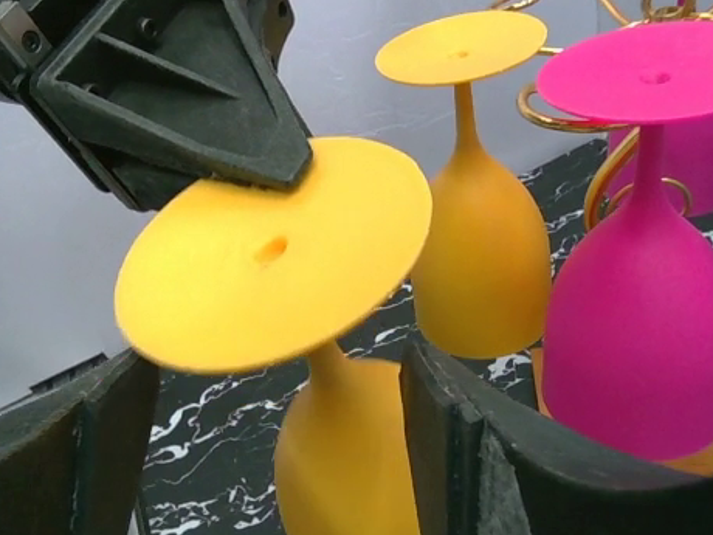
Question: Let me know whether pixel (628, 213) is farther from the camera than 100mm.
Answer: Yes.

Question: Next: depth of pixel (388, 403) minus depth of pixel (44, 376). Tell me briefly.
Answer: Just about -530mm.

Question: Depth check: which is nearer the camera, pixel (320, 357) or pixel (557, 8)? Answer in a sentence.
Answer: Pixel (320, 357) is closer.

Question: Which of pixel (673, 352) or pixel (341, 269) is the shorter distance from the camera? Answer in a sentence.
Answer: Pixel (341, 269) is nearer.

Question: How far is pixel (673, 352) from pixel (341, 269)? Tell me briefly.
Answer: About 174mm apart.

